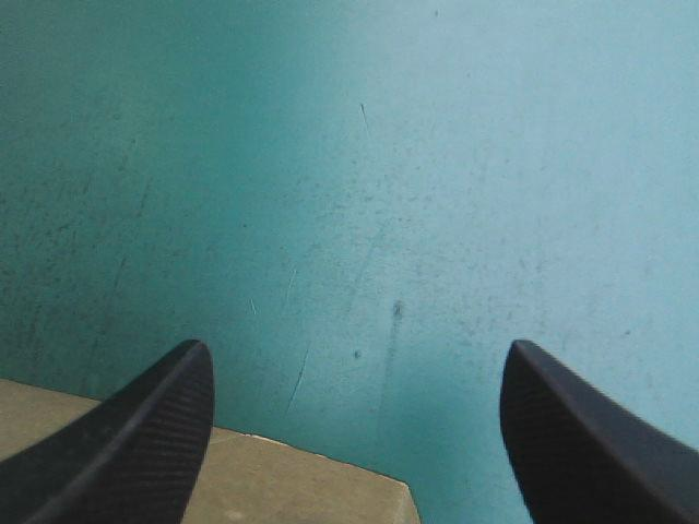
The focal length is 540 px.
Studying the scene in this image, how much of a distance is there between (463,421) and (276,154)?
21.6 cm

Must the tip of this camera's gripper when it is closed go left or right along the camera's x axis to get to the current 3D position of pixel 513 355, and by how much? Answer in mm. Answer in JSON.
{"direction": "right", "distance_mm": 33}

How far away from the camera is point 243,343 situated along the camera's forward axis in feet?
1.15

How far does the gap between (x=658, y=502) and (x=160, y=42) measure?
1.469ft

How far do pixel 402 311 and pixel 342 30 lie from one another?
21.7cm

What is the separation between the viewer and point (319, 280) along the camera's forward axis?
13.98 inches

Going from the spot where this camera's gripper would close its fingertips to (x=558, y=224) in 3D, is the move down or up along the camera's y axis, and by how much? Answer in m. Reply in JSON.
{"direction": "up", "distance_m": 0.040}

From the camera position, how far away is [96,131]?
1.359 ft

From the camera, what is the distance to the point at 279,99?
39.9cm

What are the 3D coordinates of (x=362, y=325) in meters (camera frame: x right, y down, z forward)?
(0.009, 0.057, 0.342)

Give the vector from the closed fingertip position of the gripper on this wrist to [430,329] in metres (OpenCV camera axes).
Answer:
(0.050, 0.025, 0.213)

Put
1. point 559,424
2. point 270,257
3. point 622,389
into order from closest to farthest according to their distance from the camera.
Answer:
1. point 559,424
2. point 622,389
3. point 270,257

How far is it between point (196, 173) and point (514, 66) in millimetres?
237

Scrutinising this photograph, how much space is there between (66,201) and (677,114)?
0.43m

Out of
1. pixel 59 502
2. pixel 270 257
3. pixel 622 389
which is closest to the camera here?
pixel 59 502

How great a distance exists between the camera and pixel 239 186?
38.3cm

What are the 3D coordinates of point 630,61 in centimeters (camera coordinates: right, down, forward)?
(18.9, -11.7, 36.4)

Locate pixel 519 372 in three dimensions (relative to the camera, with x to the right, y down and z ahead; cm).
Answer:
(3.4, 2.7, 10.9)

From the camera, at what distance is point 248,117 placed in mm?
398

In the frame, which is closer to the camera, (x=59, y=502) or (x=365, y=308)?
(x=59, y=502)

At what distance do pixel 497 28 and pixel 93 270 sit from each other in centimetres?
33.3

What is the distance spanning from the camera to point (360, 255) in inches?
13.99

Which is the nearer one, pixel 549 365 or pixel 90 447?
pixel 90 447

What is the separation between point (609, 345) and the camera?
31.7cm

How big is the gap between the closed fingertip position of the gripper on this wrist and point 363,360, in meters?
0.22

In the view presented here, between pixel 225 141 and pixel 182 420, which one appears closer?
pixel 182 420

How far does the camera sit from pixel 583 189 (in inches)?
13.59
